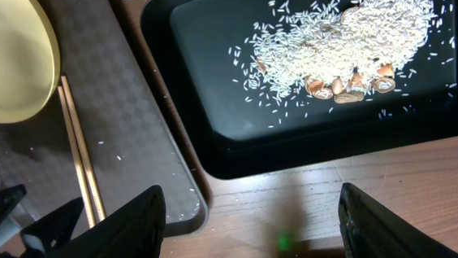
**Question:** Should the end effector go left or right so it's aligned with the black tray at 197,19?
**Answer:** My answer: left.

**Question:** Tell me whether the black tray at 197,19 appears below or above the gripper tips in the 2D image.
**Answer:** The black tray at 197,19 appears above the gripper tips in the 2D image.

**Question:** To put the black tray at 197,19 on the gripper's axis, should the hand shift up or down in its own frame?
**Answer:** Move the gripper up.

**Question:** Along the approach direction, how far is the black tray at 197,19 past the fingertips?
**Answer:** Estimated 19.5 centimetres.

